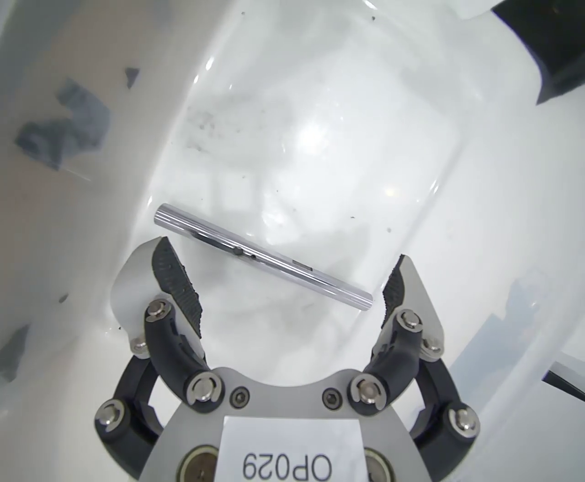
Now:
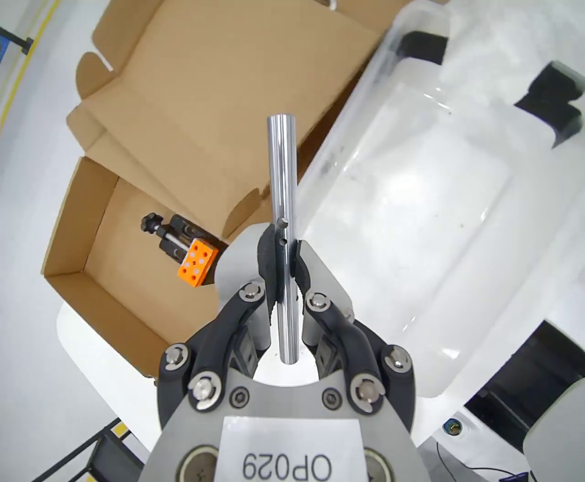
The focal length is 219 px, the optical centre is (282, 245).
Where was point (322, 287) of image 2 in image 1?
moved
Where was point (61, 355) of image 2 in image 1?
out of view
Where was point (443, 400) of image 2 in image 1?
hidden
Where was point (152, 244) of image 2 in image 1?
out of view
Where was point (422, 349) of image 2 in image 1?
hidden
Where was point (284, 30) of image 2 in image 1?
out of view
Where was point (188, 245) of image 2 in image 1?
out of view
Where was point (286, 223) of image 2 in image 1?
moved
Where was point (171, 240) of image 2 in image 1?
out of view
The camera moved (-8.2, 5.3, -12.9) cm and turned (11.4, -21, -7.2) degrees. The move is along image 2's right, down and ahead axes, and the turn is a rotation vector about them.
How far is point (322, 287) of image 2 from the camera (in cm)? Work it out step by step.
Same point in image 1: it moved, so can't triangulate
Estimated depth ≈ 9.7 cm
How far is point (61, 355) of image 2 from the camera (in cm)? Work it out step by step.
Same point in image 1: out of view, so can't triangulate
Estimated depth ≈ 131.0 cm
